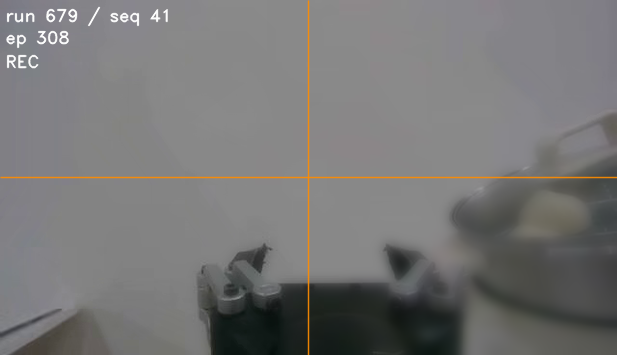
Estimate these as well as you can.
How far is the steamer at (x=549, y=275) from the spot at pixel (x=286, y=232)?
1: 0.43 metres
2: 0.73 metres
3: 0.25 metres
1
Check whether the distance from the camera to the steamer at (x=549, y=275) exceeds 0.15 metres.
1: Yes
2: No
1
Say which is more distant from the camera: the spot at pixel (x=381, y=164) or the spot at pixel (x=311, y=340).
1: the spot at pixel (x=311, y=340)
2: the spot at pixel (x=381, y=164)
2
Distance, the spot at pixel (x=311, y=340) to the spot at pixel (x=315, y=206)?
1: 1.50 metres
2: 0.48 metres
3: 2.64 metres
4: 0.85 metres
2
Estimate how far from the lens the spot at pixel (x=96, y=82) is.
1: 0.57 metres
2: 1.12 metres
1
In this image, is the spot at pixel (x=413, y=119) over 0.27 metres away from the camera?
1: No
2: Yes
2
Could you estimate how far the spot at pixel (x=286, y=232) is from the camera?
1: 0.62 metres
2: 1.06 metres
1
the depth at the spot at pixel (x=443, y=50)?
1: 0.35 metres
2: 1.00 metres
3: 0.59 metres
3
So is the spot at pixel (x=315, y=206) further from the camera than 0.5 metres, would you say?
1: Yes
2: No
1
